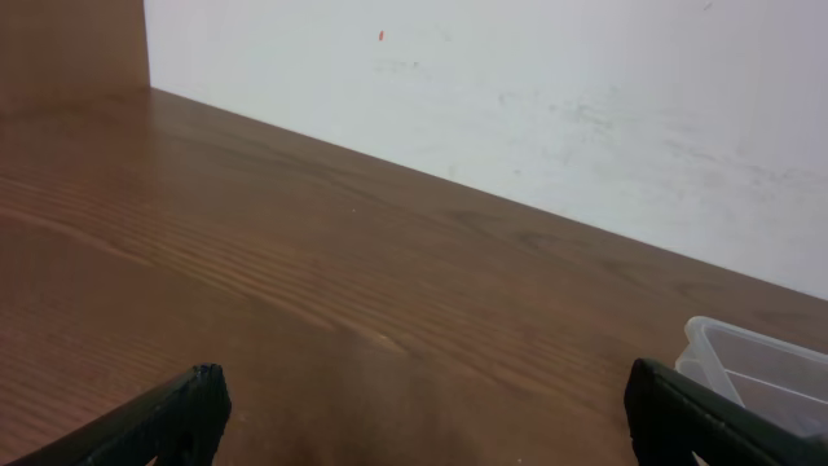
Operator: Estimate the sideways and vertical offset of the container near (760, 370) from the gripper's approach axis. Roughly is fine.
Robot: 0.23 m right, 0.14 m down
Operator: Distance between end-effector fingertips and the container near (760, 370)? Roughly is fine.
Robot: 0.31 m
